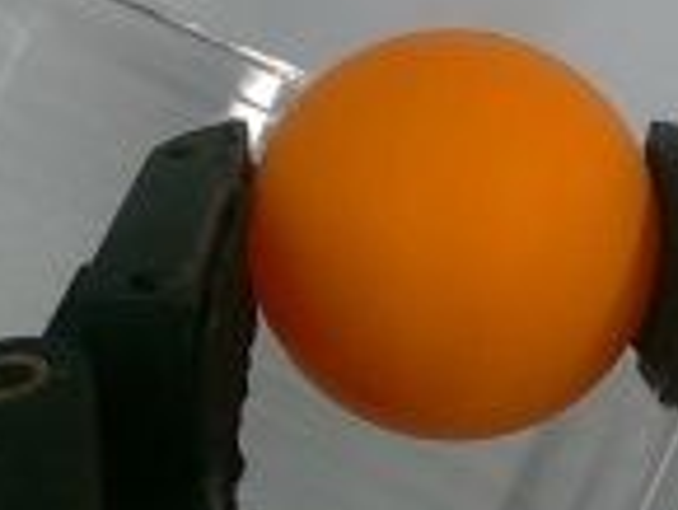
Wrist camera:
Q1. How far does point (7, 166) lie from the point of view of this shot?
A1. 0.298 meters

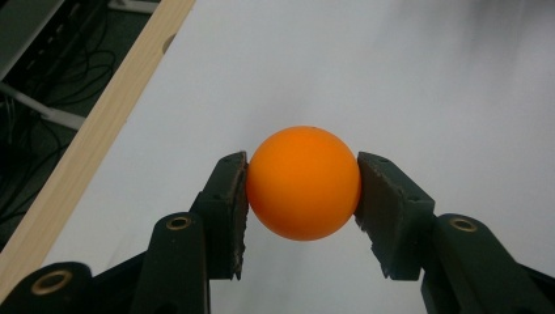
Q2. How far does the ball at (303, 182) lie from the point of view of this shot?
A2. 0.075 meters

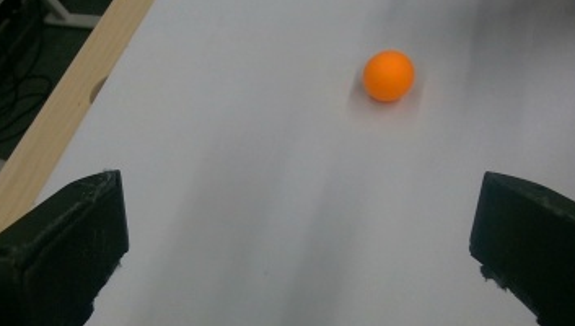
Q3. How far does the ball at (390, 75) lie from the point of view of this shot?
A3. 0.278 meters

